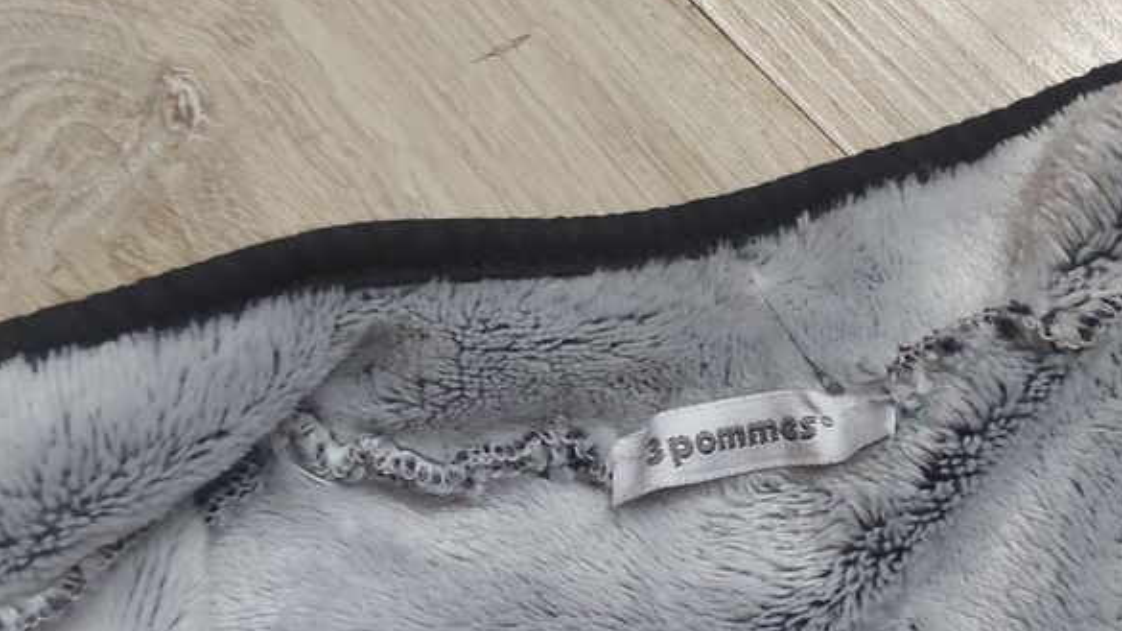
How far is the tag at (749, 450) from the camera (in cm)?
22.6
